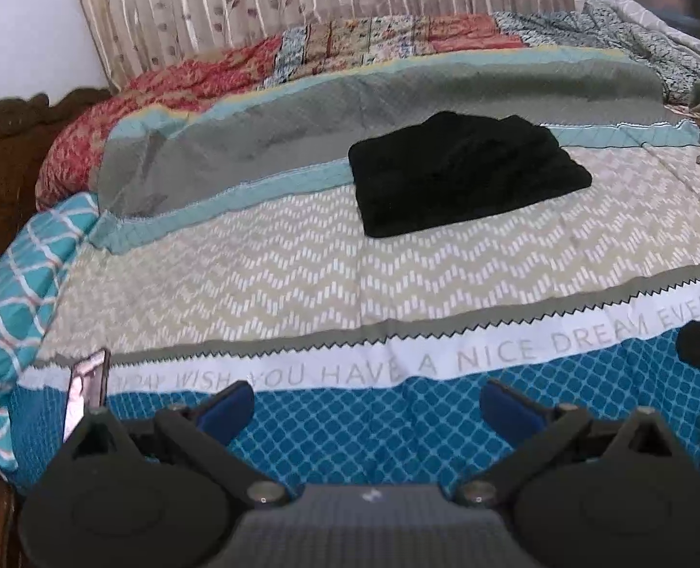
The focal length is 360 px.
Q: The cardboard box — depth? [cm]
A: no cardboard box in this image
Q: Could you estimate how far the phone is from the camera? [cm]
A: about 33.6 centimetres
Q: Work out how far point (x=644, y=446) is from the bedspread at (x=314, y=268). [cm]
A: about 34.3 centimetres
